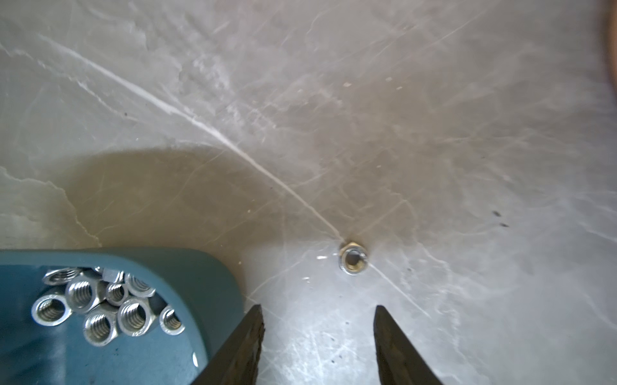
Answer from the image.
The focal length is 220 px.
- Identify whether the nut @ x=84, y=292 is left or right of the gripper in the image.
- The nut @ x=84, y=292? left.
- How far does the arm still need to advance before the fingertips are even with the nut @ x=84, y=292? In centimetres, please. Roughly is fine.
- The nut @ x=84, y=292 is 4 cm ahead.
